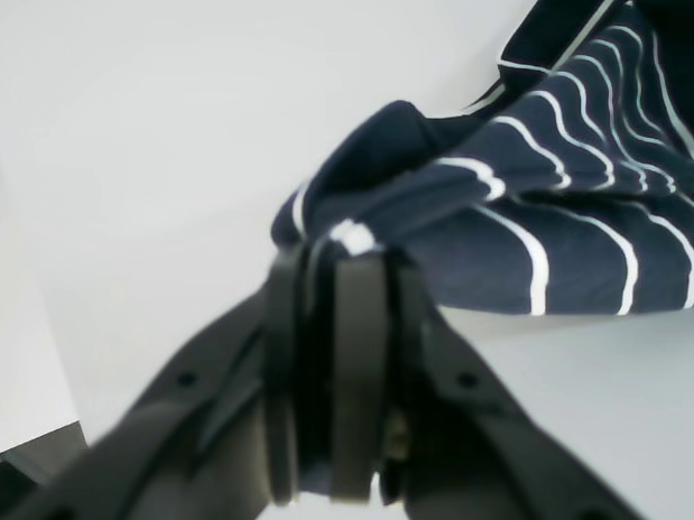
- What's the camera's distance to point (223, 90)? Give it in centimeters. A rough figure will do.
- 32 centimeters
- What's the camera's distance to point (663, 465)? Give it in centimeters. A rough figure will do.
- 27 centimeters
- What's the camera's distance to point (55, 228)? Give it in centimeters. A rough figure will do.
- 35 centimeters
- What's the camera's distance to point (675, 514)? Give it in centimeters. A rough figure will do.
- 27 centimeters
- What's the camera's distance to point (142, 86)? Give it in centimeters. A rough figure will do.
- 34 centimeters
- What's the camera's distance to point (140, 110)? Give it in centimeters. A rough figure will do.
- 34 centimeters
